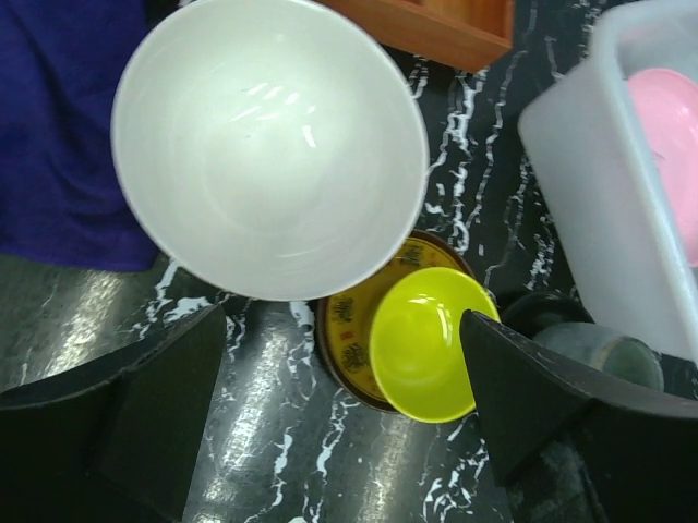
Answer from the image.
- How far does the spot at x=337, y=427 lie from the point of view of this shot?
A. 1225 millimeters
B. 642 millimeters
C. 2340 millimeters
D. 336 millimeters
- D
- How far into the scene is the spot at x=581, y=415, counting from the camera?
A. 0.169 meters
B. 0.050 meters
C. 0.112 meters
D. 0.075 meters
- D
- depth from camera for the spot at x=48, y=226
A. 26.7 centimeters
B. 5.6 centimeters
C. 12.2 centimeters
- A
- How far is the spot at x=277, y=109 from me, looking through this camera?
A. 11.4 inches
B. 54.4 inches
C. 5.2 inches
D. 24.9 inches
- A
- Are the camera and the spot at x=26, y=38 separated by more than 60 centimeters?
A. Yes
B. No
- B
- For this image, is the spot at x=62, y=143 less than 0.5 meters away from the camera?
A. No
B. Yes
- B
